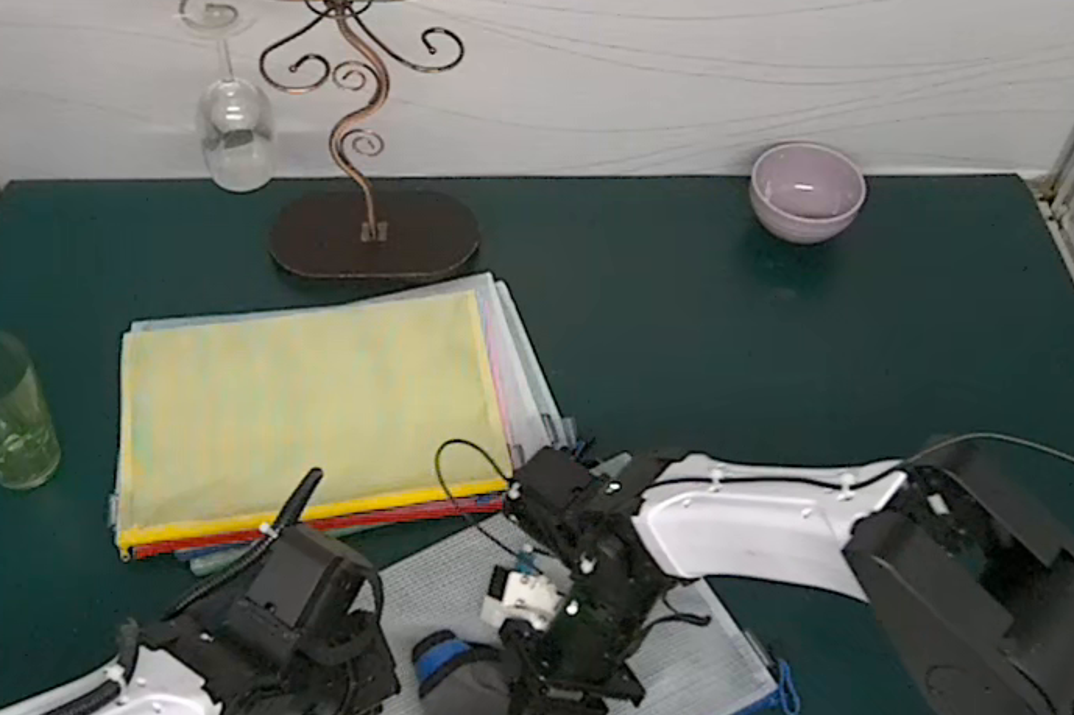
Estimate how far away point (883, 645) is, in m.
0.551
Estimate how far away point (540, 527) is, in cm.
79.7
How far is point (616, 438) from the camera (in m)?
1.042
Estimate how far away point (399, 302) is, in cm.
113.0
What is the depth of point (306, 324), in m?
1.118
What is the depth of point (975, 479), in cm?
55.3
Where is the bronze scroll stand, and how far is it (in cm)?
(328, 240), 118.0 cm
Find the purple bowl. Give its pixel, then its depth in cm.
(803, 192), 120.2 cm
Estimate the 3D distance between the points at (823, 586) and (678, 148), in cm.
70.9
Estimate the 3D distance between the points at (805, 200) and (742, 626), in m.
0.478
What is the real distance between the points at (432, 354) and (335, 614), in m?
0.407
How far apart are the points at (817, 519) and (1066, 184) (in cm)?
84.2
